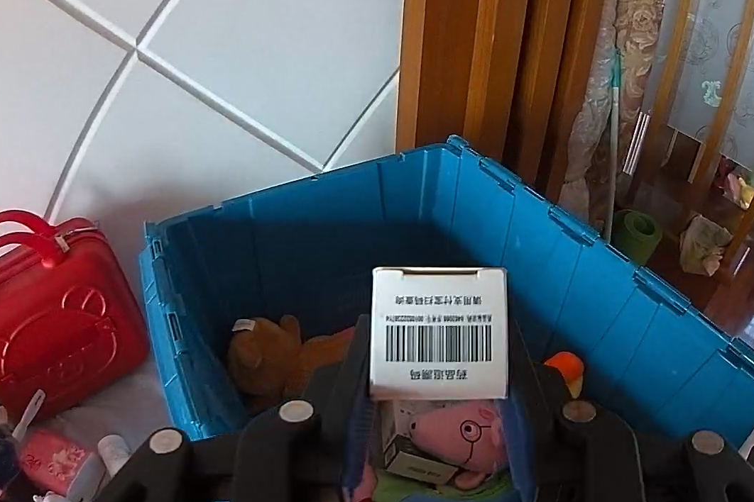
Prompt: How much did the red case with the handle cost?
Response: The photo doesn't show what the red case cost, so I can't tell.

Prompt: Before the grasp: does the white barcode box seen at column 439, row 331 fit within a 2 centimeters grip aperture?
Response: No

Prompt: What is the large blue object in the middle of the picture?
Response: A plastic storage crate

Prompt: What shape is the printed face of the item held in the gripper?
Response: Roughly square

